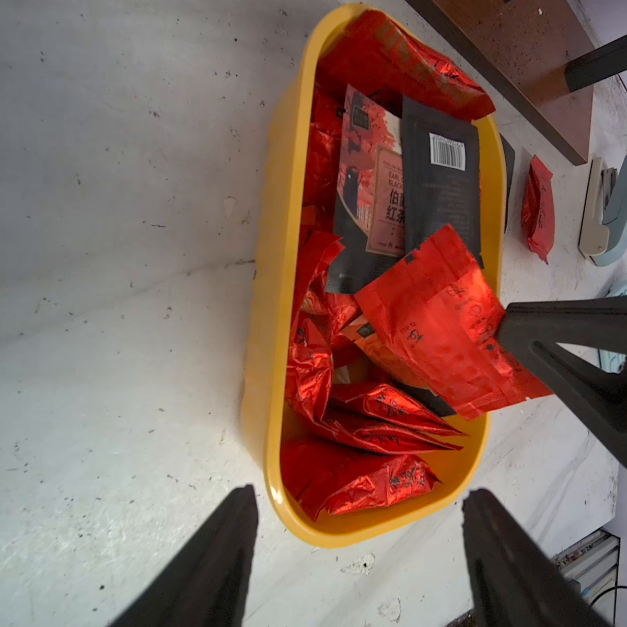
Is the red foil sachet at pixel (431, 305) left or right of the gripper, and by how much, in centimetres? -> About 3.1 centimetres to the right, I think.
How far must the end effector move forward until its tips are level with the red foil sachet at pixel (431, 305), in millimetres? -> 85 millimetres or so.
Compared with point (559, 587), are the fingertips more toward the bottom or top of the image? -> The fingertips are nearer the top of the image than point (559, 587).
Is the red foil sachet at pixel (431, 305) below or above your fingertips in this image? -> In the image, the red foil sachet at pixel (431, 305) is above the fingertips.
